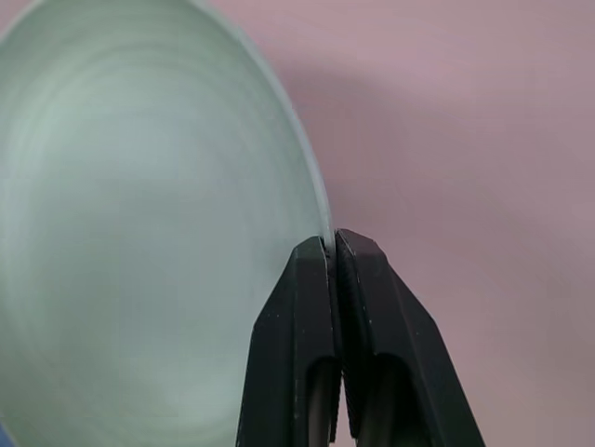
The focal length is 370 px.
Measured from the camera, pixel (167, 270) is 5.3 inches away.
Seen from the camera, pixel (191, 315) lies at a depth of 5.2 inches.
Pixel (112, 213) sits 5.7 inches from the camera.
From the viewpoint of this photo, pixel (18, 369) is 6.5 inches away.
Pixel (112, 213) lies at a distance from pixel (18, 369) of about 3.5 inches.
